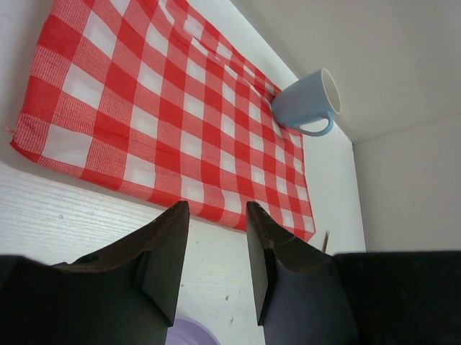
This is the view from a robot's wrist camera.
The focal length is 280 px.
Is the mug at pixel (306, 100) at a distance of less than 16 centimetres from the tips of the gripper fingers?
nope

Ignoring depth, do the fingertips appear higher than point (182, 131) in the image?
nope

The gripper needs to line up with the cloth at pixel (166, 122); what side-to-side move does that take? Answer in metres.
left by 0.064 metres

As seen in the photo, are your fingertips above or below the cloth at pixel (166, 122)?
below

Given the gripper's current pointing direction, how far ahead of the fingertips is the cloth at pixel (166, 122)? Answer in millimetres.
154 millimetres

